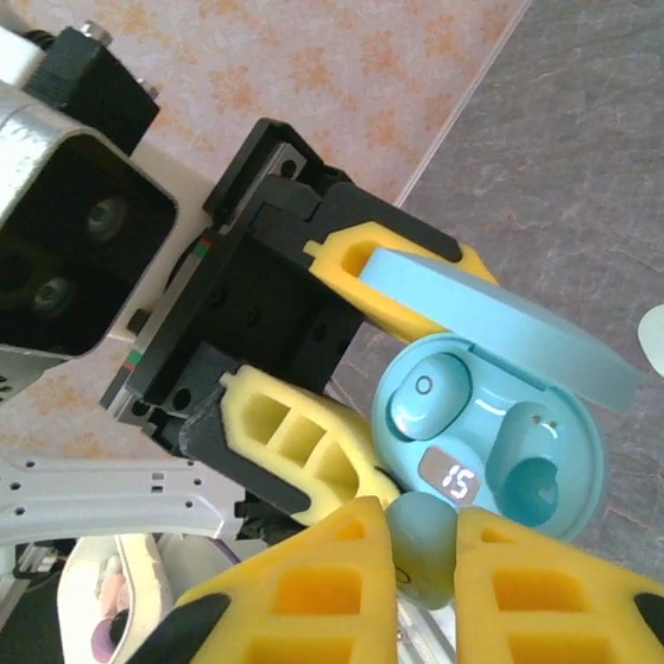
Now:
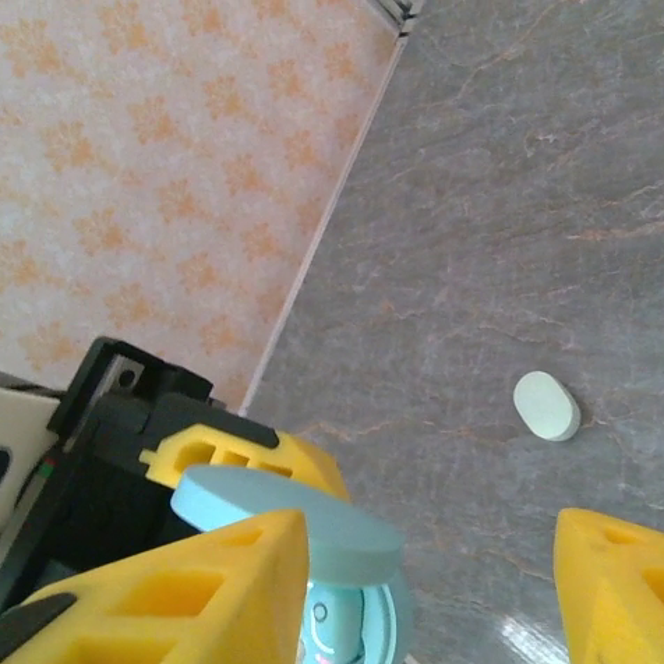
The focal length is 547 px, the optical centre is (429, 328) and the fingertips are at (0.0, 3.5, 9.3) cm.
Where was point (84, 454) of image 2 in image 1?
[243, 236]
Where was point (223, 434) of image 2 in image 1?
[399, 238]
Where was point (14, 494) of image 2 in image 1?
[166, 274]
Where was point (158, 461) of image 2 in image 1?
[324, 255]
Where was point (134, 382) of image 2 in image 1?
[295, 175]
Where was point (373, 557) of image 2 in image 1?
[613, 368]
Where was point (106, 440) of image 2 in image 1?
[268, 224]
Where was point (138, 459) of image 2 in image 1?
[303, 250]
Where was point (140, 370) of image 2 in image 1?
[302, 163]
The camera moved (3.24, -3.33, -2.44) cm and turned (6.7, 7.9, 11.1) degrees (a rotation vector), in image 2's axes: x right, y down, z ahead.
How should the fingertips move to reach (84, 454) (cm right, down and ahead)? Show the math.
Match in image 1: (243, 236)
Lens distortion: small
With the camera's turn undone = (243, 236) rotated by (-6.7, -7.9, -11.1) degrees = (148, 344)
Parallax in y = 344 - 454 = -110 px
Pixels from centre = 344 - 328 = 16 px
Depth = (focal length * move down - pixels from centre * move ahead) / parallax = (547 * (-3.33) - 16 * (-2.44)) / (-110) = (-1821.51 - (-39.04)) / (-110) = -1782.47 / (-110) = 16.2 cm
Right of the camera ≈ -10.4 cm
Down from the camera ≈ 3.8 cm
Offset = (right, down, depth) - fingertips = (-10.4, 3.8, 16.2) - (0.0, 3.5, 9.3) = (-10.4, 0.3, 6.9) cm
Between the fingers? no
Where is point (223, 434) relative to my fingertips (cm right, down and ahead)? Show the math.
Match in image 1: (399, 238)
Lens distortion: small
With the camera's turn undone = (399, 238) rotated by (-6.7, -7.9, -11.1) degrees = (313, 316)
Parallax in y = 316 - 434 = -118 px
Pixels from centre = 316 - 328 = -12 px
Depth = (focal length * move down - pixels from centre * move ahead) / parallax = (547 * (-3.33) - (-12) * (-2.44)) / (-118) = (-1821.51 - 29.28) / (-118) = -1850.79 / (-118) = 15.7 cm
Right of the camera = (x - centre x) * depth / focal length = (223 - 429) * 15.7 / 547 = -5.9 cm
Down from the camera = (y - centre y) * depth / focal length = (434 - 328) * 15.7 / 547 = 3.0 cm
Offset = (right, down, depth) - fingertips = (-5.9, 3.0, 15.7) - (0.0, 3.5, 9.3) = (-5.9, -0.5, 6.4) cm
Between the fingers? no
